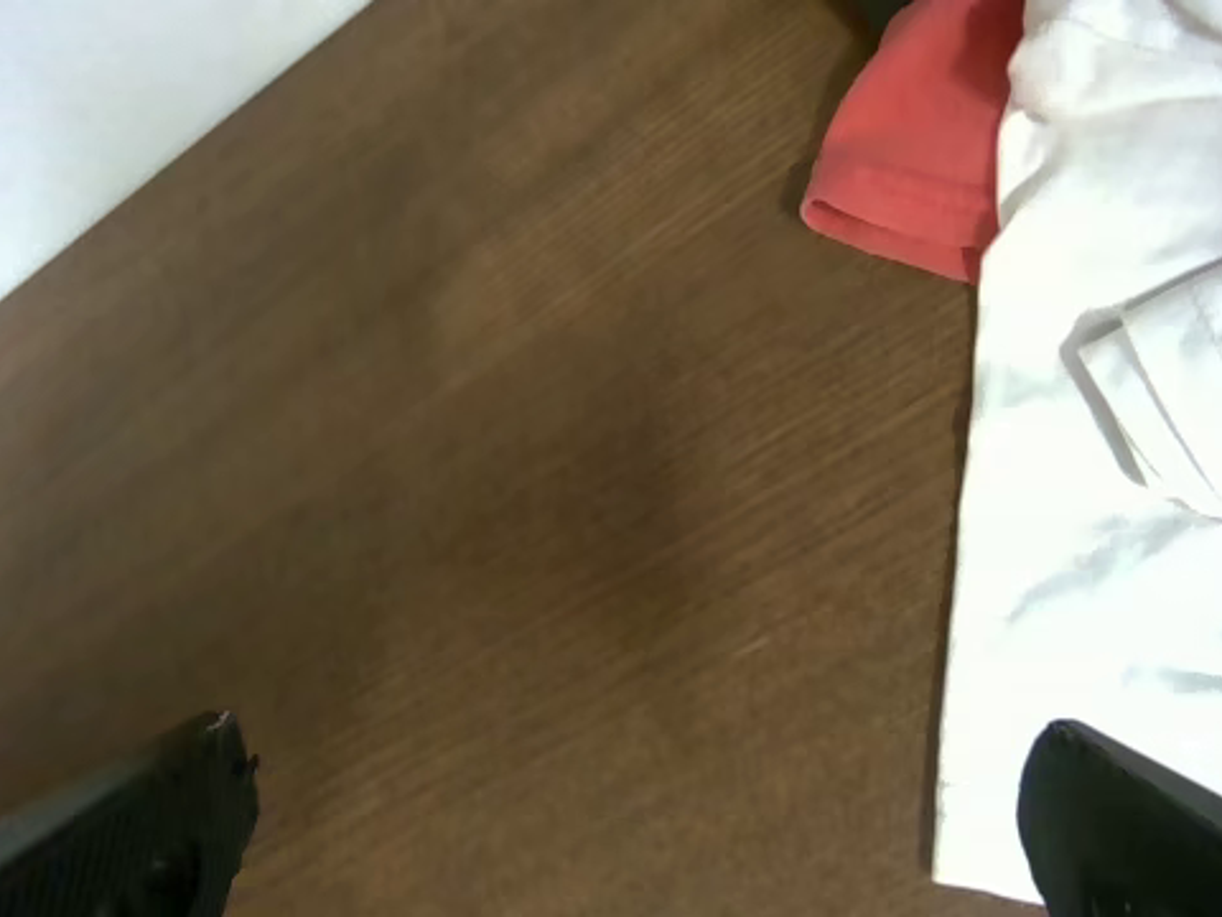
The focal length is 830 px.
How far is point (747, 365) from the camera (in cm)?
21.9
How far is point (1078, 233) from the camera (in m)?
0.185
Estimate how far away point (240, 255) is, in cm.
28.9
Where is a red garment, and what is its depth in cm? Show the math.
Position in the image: (912, 154)
Edges: (844, 97), (996, 143)
Size in the image = √((996 - 844)² + (143 - 97)²) = 159 px
Real size ≈ 3.8 cm
Distance = focal length · real size / size in the image = 830 · 3.8 / 159 = 19.8 cm
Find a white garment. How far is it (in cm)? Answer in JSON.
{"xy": [1179, 434], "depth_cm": 16.9}
